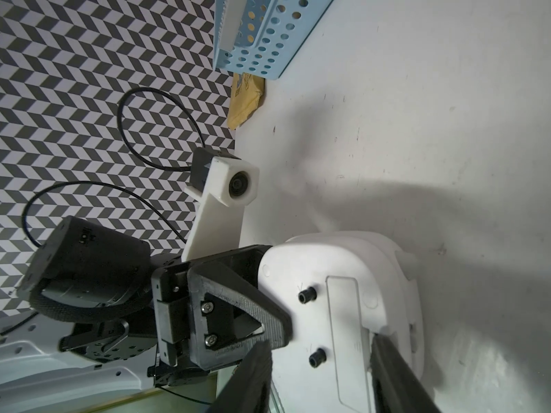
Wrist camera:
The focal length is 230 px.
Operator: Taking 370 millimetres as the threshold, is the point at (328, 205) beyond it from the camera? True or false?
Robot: false
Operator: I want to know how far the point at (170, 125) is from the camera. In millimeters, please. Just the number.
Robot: 593
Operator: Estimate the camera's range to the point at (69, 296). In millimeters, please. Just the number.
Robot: 174
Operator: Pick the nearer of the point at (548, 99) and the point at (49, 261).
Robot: point at (548, 99)
